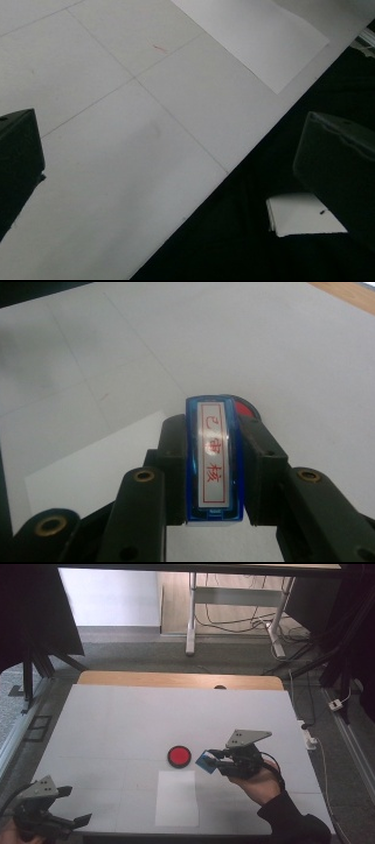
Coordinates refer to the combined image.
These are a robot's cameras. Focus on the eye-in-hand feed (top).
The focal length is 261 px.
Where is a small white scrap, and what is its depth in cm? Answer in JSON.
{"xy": [302, 215], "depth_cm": 22.1}
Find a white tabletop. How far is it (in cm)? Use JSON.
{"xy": [95, 149], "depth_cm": 18.4}
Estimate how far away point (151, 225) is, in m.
0.171
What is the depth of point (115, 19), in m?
0.236
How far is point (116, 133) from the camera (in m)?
0.192
